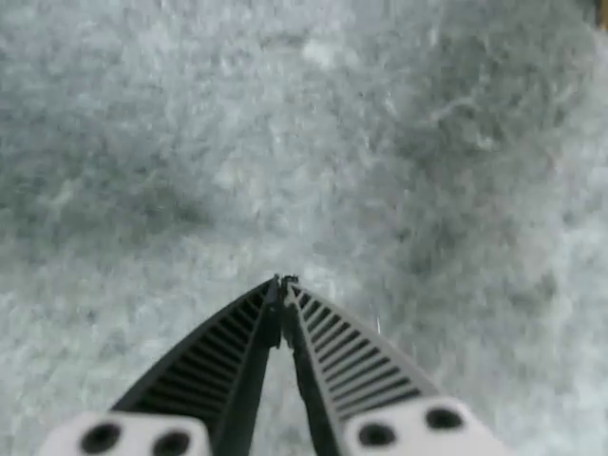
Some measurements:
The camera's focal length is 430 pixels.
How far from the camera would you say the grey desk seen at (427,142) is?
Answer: 17.1 centimetres
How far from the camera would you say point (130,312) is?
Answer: 15.7 centimetres
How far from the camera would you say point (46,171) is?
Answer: 15.3 centimetres
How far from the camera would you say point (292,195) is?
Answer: 16.5 centimetres
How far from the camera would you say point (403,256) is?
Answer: 17.1 centimetres
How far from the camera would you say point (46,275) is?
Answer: 15.3 centimetres
